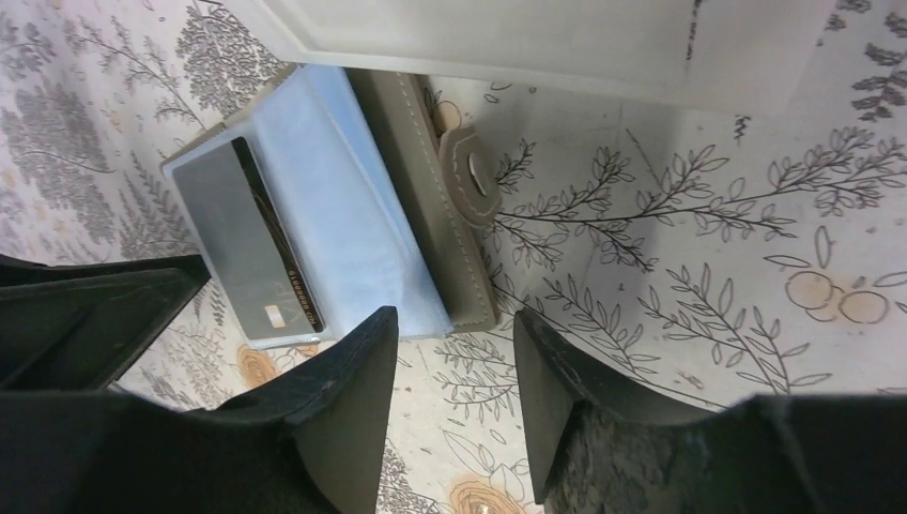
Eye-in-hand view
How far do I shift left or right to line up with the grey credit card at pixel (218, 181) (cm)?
left: 9.8
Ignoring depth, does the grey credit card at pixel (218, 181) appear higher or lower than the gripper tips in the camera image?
higher
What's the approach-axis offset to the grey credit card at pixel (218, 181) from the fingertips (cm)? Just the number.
6.6
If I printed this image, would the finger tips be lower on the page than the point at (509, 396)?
no
